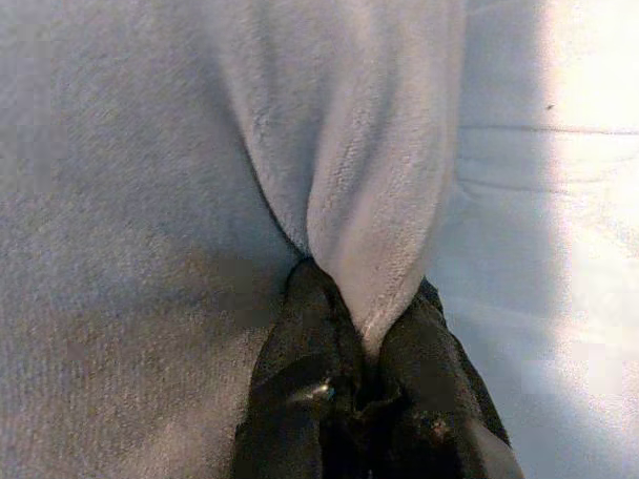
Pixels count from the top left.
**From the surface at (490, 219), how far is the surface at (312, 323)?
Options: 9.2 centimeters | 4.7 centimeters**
9.2 centimeters

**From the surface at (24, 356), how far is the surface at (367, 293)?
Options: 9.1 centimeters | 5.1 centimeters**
5.1 centimeters

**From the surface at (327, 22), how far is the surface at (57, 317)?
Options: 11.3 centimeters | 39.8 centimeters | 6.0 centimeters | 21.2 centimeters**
6.0 centimeters

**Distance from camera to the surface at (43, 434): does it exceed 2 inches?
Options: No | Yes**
Yes

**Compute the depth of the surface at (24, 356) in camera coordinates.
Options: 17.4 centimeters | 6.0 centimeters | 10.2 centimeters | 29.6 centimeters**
6.0 centimeters

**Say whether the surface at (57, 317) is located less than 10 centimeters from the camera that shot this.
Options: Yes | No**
Yes

